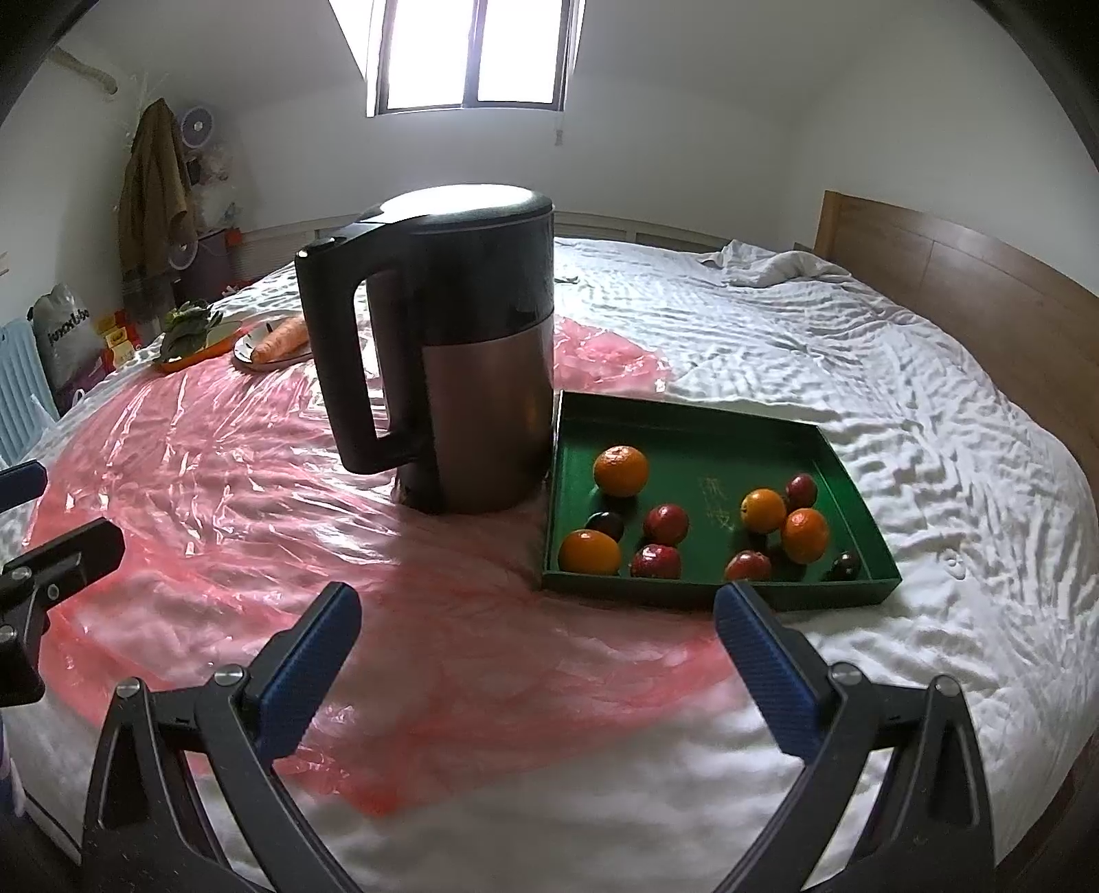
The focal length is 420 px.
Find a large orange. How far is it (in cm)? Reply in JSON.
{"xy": [619, 469], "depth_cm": 32.3}
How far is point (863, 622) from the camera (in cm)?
23.1
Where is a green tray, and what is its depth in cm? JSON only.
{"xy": [707, 457], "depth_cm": 39.4}
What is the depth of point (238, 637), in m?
0.186
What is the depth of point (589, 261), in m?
1.070
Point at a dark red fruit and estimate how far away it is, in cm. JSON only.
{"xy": [665, 525], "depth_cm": 29.3}
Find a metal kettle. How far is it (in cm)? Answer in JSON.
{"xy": [455, 264], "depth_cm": 20.9}
